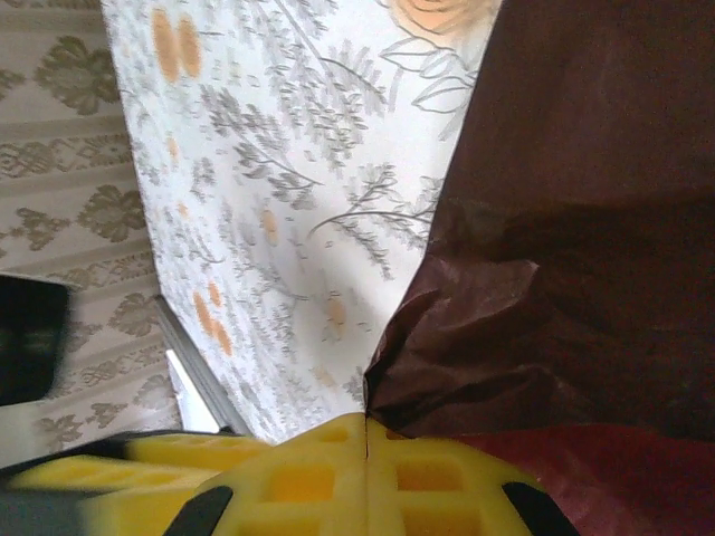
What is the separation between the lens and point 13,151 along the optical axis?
40.2 cm

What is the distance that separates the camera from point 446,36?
0.330ft

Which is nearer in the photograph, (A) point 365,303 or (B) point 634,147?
(B) point 634,147

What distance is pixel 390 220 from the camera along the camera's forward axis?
136mm

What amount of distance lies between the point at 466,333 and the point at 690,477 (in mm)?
51

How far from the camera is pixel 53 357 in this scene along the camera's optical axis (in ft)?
0.514

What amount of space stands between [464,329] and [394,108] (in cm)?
6.3

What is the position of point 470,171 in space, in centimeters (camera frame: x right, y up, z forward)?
(2.7, 2.3, 10.5)

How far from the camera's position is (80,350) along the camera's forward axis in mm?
529

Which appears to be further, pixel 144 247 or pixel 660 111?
pixel 144 247

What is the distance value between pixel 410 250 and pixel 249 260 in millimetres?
135

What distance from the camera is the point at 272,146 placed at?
184 millimetres

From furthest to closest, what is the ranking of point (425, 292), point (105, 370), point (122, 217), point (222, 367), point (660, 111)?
point (105, 370) > point (122, 217) > point (222, 367) > point (425, 292) > point (660, 111)

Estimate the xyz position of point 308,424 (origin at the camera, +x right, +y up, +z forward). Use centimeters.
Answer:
(-2.9, -8.8, 24.5)

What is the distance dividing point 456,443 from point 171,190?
0.316m

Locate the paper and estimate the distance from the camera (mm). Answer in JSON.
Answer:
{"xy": [559, 223], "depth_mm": 90}

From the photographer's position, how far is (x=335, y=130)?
0.145 m

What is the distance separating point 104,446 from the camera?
15.6cm
